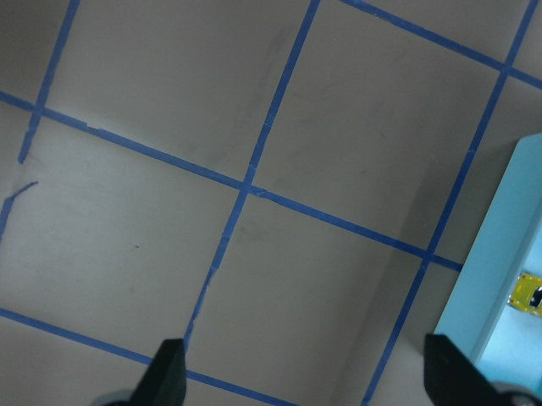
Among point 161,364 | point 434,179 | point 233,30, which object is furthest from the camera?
point 434,179

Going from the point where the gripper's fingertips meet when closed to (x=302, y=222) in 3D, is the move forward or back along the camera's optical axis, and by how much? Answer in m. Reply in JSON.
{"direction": "forward", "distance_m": 0.312}

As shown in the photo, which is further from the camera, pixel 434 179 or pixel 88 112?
pixel 434 179

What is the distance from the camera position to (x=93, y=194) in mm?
455

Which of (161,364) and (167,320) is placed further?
(167,320)

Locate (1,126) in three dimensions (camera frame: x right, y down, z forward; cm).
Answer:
(-30.6, -8.6, 44.1)

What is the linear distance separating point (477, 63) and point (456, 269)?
0.25m

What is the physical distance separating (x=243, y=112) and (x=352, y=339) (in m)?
0.31

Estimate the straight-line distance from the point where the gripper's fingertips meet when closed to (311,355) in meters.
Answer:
0.36

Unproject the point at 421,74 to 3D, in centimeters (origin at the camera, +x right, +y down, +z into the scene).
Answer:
(17.3, -15.1, 45.8)

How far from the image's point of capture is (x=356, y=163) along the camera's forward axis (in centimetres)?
46.7

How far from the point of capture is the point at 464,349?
42.2 centimetres

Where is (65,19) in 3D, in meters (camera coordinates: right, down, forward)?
(-0.228, -0.203, 0.431)

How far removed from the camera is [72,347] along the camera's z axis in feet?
1.56

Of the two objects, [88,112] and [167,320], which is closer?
[88,112]

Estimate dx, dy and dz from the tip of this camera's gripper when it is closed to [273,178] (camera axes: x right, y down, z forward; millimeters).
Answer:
(-11, -86, 304)

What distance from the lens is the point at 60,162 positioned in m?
0.45

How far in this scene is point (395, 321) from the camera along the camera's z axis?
49.3 cm

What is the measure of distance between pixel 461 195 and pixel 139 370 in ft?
1.47

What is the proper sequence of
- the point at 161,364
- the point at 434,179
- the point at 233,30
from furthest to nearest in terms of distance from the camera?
the point at 434,179 > the point at 233,30 > the point at 161,364

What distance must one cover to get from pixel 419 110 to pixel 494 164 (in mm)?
114

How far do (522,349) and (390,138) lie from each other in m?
0.33

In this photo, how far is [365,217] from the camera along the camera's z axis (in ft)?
1.56

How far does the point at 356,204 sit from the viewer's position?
47.3 centimetres

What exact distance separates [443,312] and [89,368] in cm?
44.2

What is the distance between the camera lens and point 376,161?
1.535 ft

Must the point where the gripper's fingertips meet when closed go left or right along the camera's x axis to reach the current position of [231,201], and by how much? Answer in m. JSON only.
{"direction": "left", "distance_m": 0.060}
